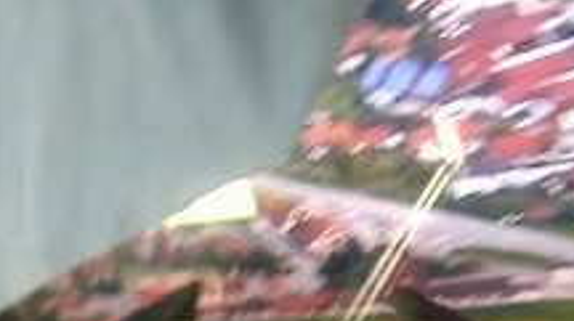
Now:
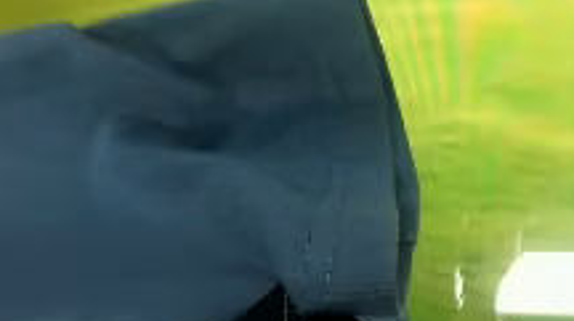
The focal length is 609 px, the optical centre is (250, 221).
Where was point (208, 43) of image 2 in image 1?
out of view
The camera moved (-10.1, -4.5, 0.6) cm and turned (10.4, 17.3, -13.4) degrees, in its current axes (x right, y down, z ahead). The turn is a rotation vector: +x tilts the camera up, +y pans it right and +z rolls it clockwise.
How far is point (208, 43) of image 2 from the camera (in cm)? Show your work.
Same point in image 1: out of view, so can't triangulate
Estimated depth: about 22.2 cm
